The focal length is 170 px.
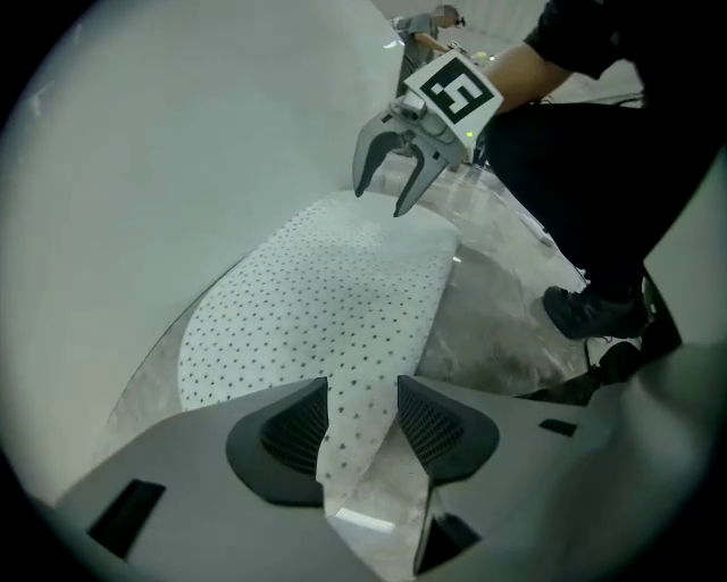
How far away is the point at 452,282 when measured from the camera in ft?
0.952

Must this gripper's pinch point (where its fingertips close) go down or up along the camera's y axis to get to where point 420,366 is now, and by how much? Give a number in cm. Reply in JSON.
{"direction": "down", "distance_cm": 3.8}

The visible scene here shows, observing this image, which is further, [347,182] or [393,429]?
[347,182]

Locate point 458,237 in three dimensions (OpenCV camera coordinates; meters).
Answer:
(0.241, -0.138, 0.396)

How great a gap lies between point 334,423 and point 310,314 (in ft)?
0.424

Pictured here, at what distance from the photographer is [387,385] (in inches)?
6.77

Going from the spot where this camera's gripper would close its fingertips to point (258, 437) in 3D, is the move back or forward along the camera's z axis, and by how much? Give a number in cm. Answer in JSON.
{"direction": "back", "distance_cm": 6.4}

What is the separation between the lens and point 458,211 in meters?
0.531

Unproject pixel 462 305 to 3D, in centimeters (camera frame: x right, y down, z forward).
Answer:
(16.3, 2.3, 26.0)

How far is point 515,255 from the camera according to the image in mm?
405

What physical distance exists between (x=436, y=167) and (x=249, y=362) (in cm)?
31.2

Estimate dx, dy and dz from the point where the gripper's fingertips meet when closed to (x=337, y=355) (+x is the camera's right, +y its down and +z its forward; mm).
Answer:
(-37, 19, 77)

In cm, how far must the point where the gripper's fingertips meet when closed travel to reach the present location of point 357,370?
7.8

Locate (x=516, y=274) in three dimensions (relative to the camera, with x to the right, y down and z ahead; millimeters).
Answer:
(377, -41, 343)

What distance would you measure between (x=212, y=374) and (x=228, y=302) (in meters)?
0.100

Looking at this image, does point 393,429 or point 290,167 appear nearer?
point 393,429

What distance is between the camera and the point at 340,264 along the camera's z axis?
0.909 feet

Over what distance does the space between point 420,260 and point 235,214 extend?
0.332 m

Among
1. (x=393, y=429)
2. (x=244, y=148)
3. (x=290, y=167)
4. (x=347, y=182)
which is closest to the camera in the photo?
(x=393, y=429)

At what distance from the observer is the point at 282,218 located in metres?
0.330

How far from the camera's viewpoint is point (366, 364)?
184 millimetres

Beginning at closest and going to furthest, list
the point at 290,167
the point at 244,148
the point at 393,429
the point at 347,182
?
the point at 393,429
the point at 244,148
the point at 290,167
the point at 347,182

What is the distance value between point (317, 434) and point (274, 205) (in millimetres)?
365

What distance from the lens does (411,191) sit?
0.189 m

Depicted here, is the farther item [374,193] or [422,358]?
[374,193]

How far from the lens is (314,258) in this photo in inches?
11.03
